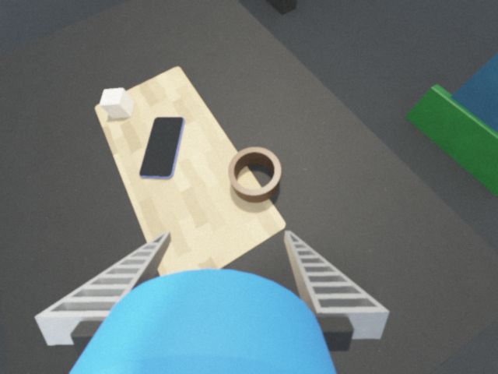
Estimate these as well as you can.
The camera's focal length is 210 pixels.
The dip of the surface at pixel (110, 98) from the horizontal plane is 0 deg.
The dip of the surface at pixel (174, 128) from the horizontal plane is 0 deg.
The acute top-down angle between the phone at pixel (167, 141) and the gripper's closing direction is 86 deg.
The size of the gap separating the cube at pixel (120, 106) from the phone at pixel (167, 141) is 7 centimeters.
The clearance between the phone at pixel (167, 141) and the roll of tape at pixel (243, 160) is 13 centimeters.
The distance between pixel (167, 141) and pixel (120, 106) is 14 centimeters.
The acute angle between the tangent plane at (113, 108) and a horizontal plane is 89 deg.
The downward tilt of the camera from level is 68 deg.
